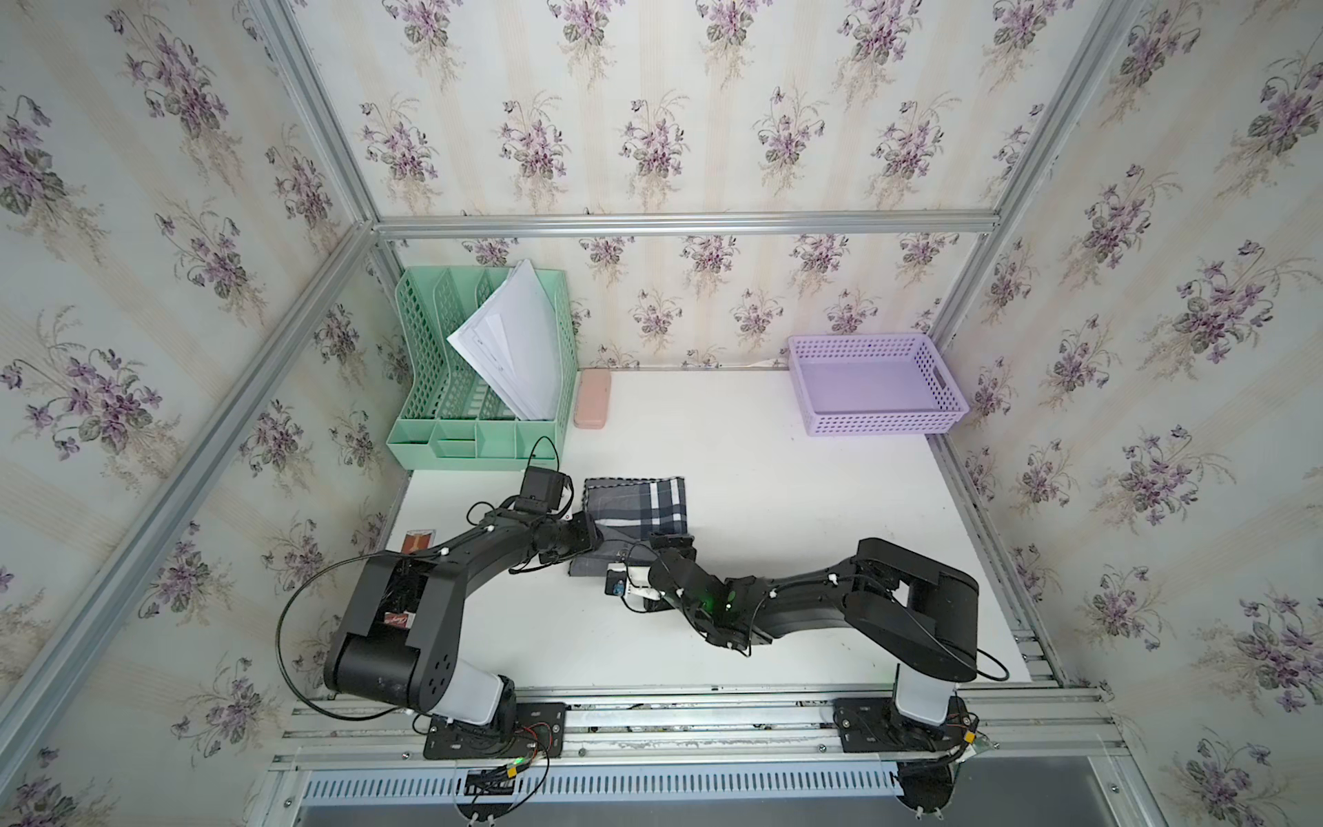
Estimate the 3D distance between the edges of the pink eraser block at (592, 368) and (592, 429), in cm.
17.9
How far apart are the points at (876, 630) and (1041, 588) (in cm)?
66.7
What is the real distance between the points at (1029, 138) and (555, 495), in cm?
100.9
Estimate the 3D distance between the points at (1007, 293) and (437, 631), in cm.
111.5
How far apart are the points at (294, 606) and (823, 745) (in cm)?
70.6
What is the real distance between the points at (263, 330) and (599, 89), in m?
0.634
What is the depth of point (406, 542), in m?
0.928
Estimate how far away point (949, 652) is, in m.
0.451
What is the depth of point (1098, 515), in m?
0.790
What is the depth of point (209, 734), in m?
0.634
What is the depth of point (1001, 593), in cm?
90.7
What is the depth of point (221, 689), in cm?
65.0
